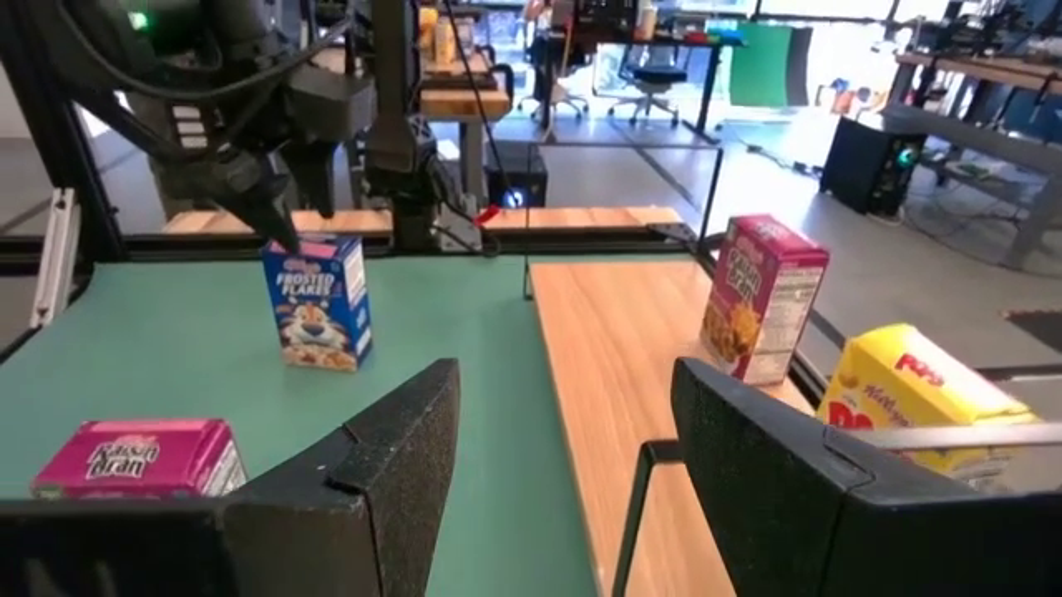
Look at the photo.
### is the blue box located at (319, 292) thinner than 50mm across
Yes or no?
no

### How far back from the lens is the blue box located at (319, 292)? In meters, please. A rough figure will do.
about 0.46m

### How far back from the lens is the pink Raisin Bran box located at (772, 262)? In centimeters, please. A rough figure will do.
about 38cm

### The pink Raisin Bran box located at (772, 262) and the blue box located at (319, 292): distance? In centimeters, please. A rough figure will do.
about 36cm

